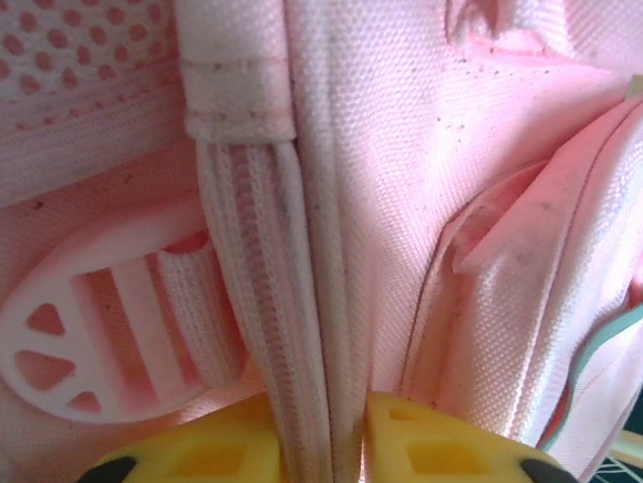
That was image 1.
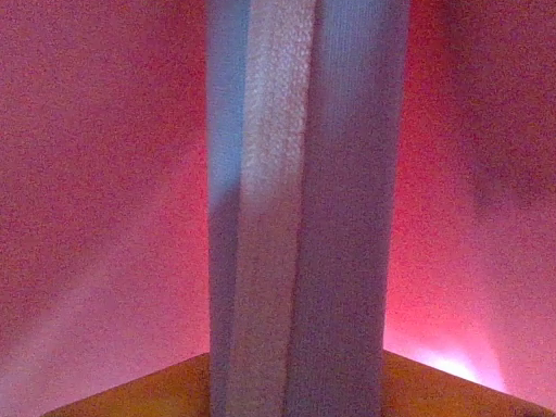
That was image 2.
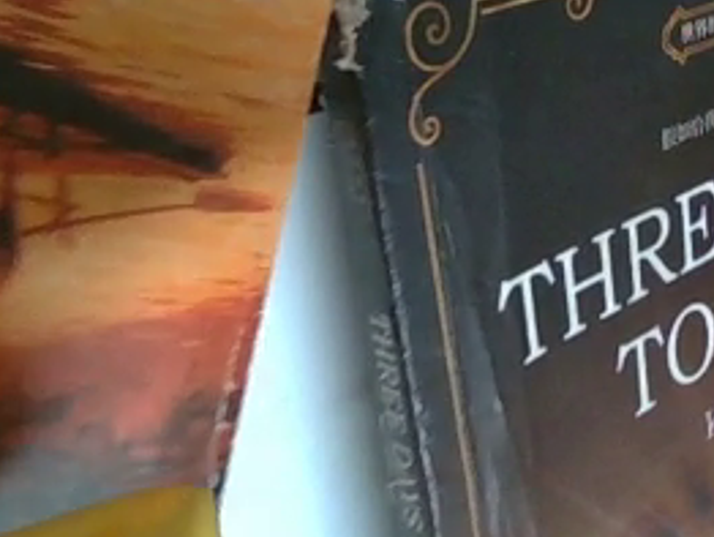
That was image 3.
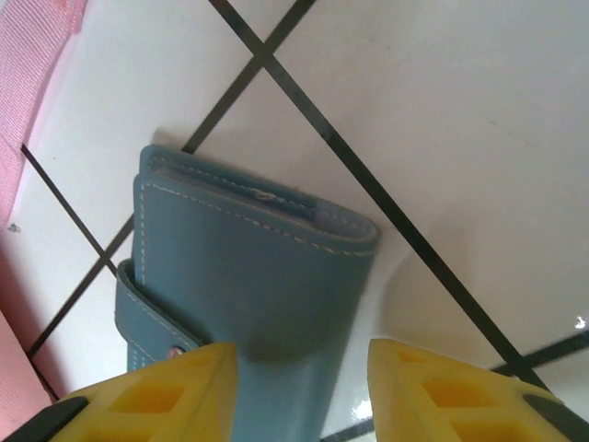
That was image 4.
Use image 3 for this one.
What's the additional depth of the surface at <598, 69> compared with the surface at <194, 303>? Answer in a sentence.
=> The surface at <598, 69> is 0.028 meters farther back.
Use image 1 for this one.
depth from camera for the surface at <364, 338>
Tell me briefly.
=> Around 0.081 meters.
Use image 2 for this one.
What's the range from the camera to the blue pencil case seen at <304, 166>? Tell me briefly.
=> Close to 0.056 meters.
